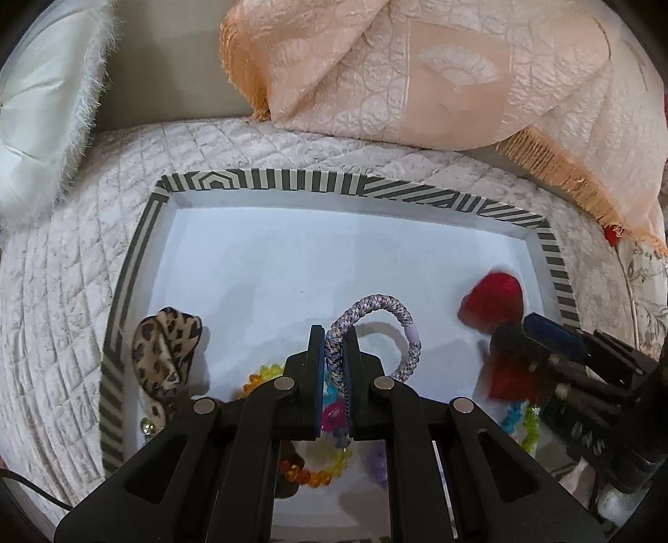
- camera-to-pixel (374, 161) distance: 224 millimeters
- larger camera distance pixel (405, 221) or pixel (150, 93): pixel (150, 93)
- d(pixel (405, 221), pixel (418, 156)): 98 millimeters
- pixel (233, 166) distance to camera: 205 millimeters
